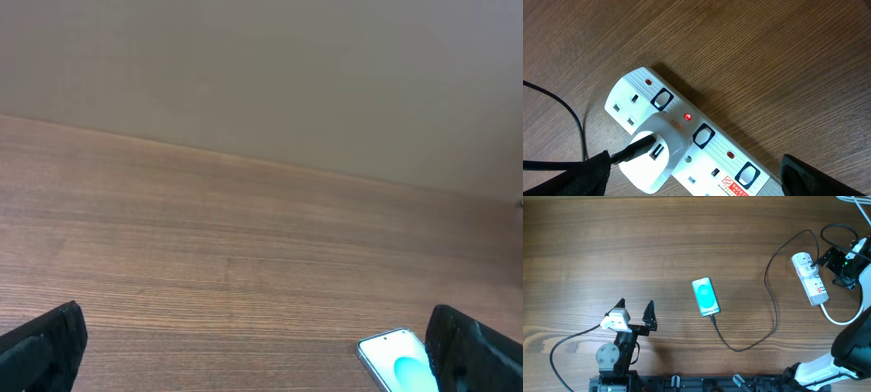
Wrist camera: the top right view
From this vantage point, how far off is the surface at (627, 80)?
18.2 cm
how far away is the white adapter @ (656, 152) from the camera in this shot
14.1 cm
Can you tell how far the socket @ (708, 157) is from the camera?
16.5 cm
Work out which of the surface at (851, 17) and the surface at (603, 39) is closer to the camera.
The surface at (851, 17)
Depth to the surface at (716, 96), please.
18.4 cm
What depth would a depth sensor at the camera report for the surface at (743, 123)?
17.9 cm
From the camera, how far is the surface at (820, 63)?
15.7 cm
